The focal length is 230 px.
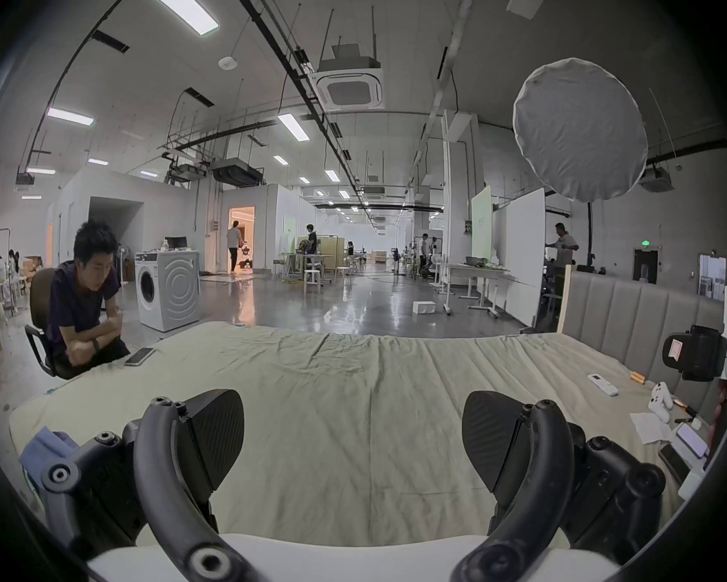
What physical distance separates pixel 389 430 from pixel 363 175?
27.989 feet

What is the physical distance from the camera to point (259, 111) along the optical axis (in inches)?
166.39

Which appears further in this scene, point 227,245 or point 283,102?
point 227,245

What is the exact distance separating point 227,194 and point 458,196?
7.109 m

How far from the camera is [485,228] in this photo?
3.722m

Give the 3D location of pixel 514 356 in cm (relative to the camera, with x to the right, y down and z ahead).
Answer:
(61.5, 26.7, 80.0)

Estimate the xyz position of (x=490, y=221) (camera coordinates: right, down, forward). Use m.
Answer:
(2.194, -1.175, 3.517)

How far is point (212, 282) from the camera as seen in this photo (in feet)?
17.086

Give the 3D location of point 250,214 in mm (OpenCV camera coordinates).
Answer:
(-3705, -2486, 6784)

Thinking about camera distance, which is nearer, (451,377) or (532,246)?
(451,377)

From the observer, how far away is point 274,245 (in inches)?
261.44

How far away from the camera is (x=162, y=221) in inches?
189.91

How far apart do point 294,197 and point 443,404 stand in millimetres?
7966

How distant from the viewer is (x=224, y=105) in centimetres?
390.6

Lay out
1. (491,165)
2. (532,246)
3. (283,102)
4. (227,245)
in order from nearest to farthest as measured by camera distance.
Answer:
(532,246) < (283,102) < (491,165) < (227,245)

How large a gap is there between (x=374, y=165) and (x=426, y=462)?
8364mm

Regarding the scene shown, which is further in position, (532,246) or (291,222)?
(291,222)

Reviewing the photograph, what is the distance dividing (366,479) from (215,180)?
27.801ft

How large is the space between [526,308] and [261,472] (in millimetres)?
3254

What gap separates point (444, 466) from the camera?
33.9 cm

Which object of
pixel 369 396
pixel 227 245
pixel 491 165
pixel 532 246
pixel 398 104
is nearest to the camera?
pixel 369 396

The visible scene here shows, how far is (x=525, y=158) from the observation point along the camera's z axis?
99.4 centimetres

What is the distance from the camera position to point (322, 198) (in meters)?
7.528
